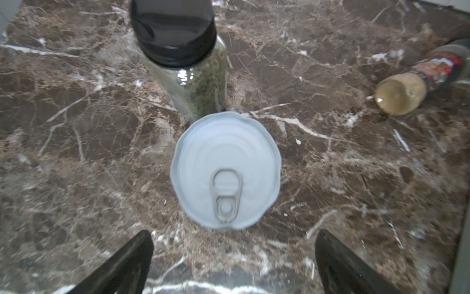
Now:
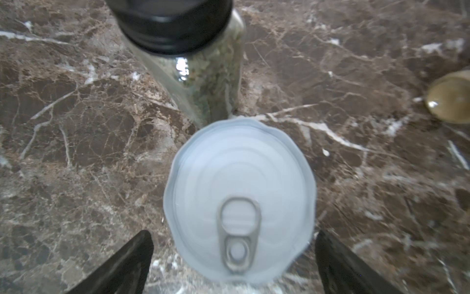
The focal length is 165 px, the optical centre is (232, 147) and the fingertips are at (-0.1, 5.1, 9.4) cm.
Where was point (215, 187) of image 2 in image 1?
[208, 162]
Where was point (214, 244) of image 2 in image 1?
[209, 203]
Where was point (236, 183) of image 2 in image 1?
[224, 159]
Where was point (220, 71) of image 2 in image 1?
[209, 78]
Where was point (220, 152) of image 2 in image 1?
[212, 137]
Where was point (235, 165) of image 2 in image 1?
[222, 146]
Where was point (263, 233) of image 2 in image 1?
[244, 193]
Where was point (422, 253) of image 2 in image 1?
[375, 218]
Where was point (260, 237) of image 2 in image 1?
[242, 196]
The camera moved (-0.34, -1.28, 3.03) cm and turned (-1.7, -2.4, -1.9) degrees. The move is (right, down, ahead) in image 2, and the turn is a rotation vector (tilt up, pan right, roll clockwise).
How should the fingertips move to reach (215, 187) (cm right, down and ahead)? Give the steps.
In image 1: (208, 162)
Lens distortion: small
Without the rotation = (208, 162) rotated by (1.7, 2.4, 1.9) degrees = (215, 156)
Shift in y = 156 − 187 = -31 px
Pixels from centre = 156 − 147 = 9 px
Depth = (focal length × move down − pixels from centre × move ahead) / shift = (165 × (-1.28) − 9 × 3.03) / (-31) = (-211.2 − 27.27) / (-31) = -238.47 / (-31) = 7.7 cm
Right of the camera ≈ -0.8 cm
Down from the camera ≈ 1.7 cm
From the fingertips = (right, down, depth) − fingertips = (-0.8, 1.7, 7.7) − (-0.1, 5.1, 9.4) = (-0.7, -3.4, -1.7) cm
If I closed now, would that point be between the fingertips? no
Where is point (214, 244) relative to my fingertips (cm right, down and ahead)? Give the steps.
In image 1: (209, 203)
Lens distortion: small
Without the rotation = (209, 203) rotated by (1.7, 2.4, 1.9) degrees = (214, 197)
Shift in y = 197 − 244 = -47 px
Pixels from centre = 197 − 147 = 50 px
Depth = (focal length × move down − pixels from centre × move ahead) / shift = (165 × (-1.28) − 50 × 3.03) / (-47) = (-211.2 − 151.5) / (-47) = -362.7 / (-47) = 7.7 cm
Right of the camera ≈ -0.8 cm
Down from the camera ≈ 4.3 cm
From the fingertips = (right, down, depth) − fingertips = (-0.8, 4.3, 7.7) − (-0.1, 5.1, 9.4) = (-0.7, -0.8, -1.7) cm
If I closed now, would that point be between the fingertips? maybe
